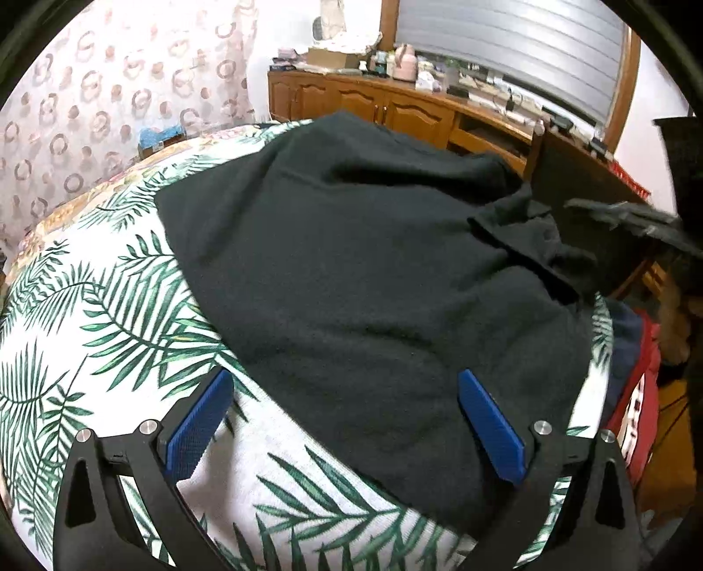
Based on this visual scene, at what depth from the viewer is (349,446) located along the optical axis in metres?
0.100

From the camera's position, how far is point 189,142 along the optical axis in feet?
3.215

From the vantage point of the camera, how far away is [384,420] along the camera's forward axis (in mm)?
104

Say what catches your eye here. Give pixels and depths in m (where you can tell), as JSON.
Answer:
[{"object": "black garment", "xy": [352, 272], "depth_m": 0.146}, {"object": "palm-leaf sheet", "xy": [110, 308]}]

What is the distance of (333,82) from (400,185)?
1508mm

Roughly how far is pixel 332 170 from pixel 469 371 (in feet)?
0.567

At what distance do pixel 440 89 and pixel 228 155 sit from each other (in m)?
1.326

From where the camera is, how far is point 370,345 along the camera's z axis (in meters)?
0.122

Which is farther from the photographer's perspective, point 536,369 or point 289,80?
point 289,80

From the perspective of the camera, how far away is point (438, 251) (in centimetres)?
15.3

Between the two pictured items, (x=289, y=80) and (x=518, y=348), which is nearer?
(x=518, y=348)

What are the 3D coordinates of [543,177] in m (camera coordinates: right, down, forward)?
(0.502, -0.298, 0.499)

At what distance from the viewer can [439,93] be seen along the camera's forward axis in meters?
0.985

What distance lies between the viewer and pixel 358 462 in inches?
3.83

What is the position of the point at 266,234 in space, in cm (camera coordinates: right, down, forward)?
(-5.0, -3.9, 16.4)

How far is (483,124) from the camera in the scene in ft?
2.874

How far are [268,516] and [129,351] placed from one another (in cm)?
11.6
